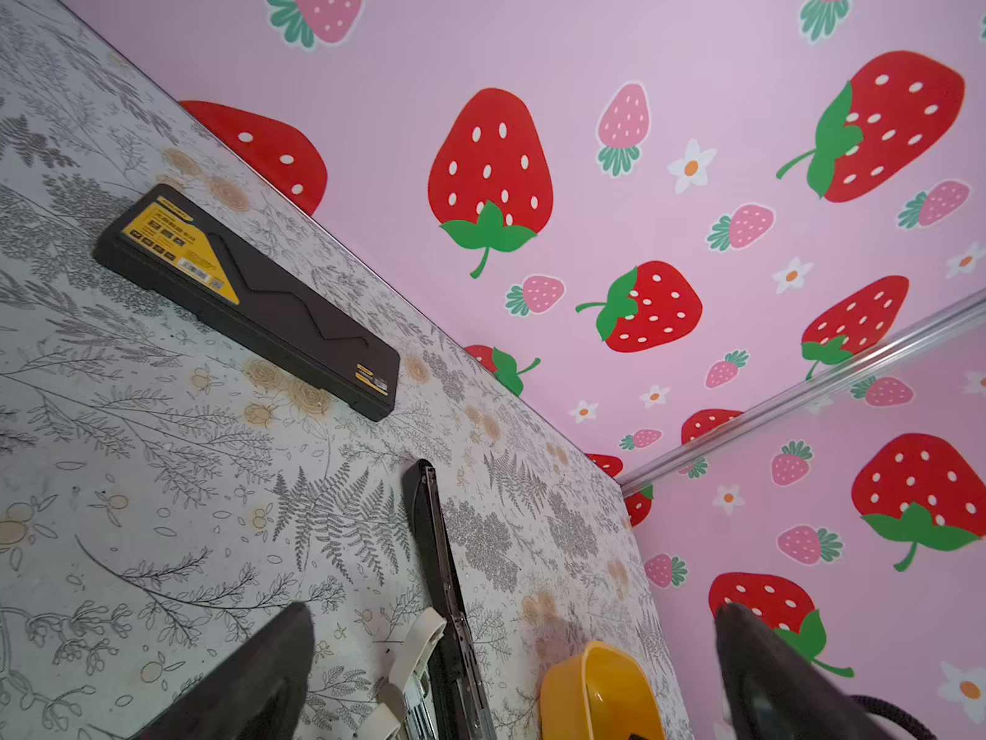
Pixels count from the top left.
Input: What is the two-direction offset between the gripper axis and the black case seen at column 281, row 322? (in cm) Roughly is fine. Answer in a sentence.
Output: To line the gripper up with the black case seen at column 281, row 322 in its own frame, it should move 21 cm to the left and 3 cm down.
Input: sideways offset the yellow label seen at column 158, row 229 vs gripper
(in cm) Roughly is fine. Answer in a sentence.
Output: Compared with the fingertips, the yellow label seen at column 158, row 229 sits off to the side by 27 cm to the left.
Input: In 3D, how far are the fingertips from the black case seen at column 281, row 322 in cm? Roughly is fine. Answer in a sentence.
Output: Distance from the claw tips to the black case seen at column 281, row 322 is estimated at 36 cm.
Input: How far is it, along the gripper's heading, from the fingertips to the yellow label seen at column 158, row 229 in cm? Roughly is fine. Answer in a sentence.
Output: Moving straight along its axis, the tool tip reaches the level of the yellow label seen at column 158, row 229 after 27 cm.
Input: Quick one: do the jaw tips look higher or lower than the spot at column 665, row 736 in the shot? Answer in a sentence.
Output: The jaw tips are higher in the shot.
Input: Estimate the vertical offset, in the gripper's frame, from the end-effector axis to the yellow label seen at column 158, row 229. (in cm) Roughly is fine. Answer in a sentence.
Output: To line the gripper up with the yellow label seen at column 158, row 229 in its own frame, it must move 5 cm up.
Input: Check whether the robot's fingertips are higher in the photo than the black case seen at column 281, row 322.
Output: No.
